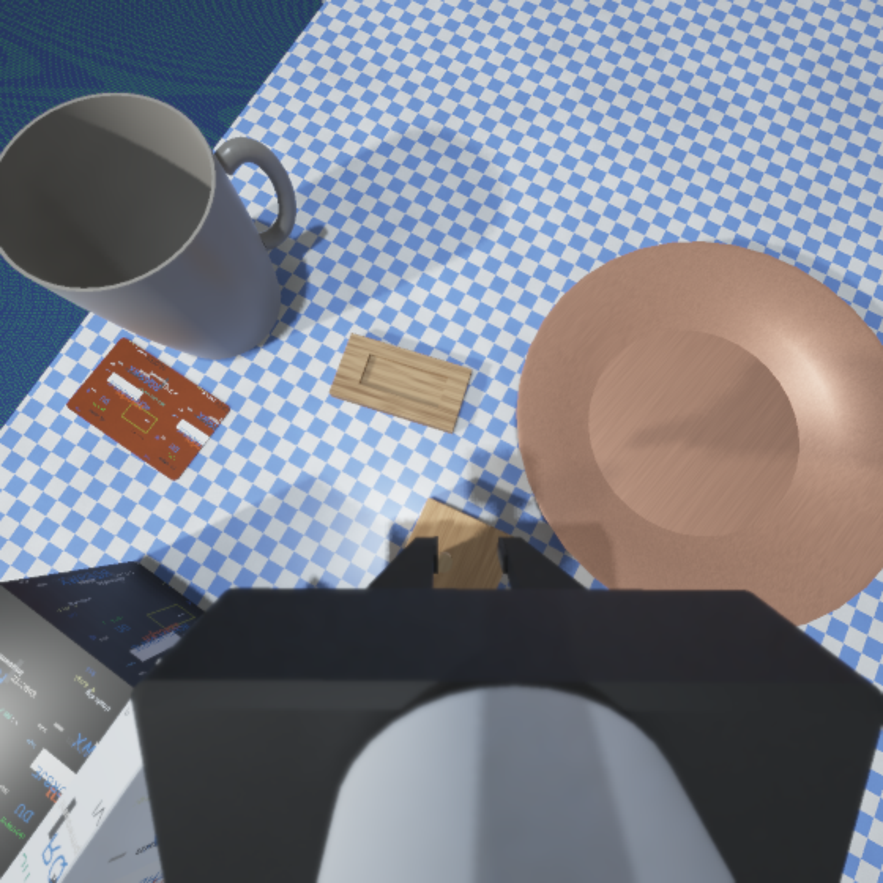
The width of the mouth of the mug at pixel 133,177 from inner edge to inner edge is 0.091 meters.
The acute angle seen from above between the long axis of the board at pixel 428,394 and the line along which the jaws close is 17°.
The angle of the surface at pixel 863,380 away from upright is 63°.
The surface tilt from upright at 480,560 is 90°.
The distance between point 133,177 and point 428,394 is 0.191 meters.
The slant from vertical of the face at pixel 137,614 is 0°.
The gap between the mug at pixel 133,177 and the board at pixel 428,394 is 0.049 meters.
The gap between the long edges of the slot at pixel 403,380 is 0.020 meters.
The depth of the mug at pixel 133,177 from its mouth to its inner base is 0.090 meters.
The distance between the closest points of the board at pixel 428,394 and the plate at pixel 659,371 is 0.031 meters.
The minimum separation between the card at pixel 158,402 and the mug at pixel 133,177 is 0.013 meters.
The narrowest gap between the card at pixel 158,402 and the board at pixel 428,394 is 0.062 meters.
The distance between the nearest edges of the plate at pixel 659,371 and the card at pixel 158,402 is 0.172 meters.
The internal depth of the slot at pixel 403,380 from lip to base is 0.003 meters.
